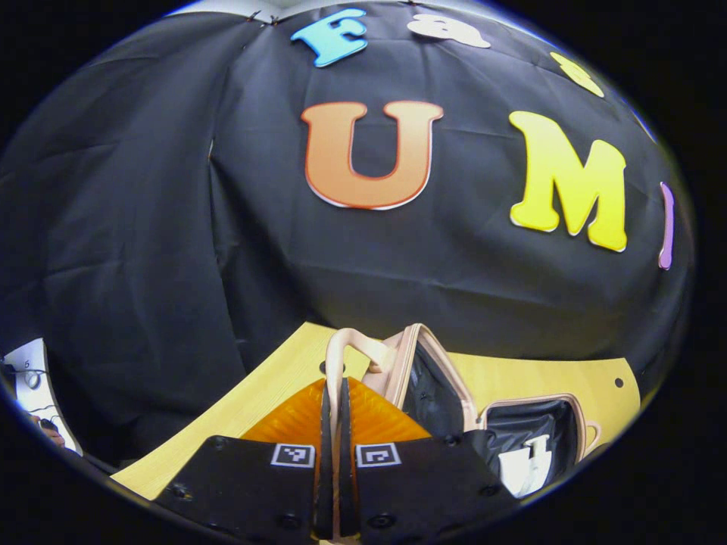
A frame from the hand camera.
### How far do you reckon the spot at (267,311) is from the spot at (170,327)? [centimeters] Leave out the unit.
29.8

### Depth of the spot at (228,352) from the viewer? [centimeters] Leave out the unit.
63.0

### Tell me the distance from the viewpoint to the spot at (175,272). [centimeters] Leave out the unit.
48.2

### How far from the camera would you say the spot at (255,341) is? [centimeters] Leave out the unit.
68.4

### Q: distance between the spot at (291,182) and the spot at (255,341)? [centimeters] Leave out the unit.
54.5

